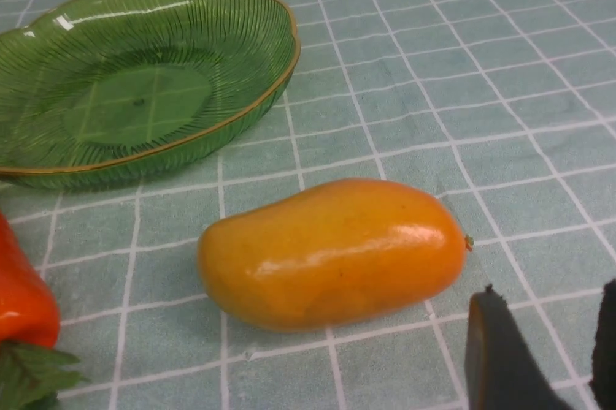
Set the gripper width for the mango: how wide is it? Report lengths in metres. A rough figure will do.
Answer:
0.06 m
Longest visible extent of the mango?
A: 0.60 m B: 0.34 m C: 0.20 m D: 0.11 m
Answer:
D
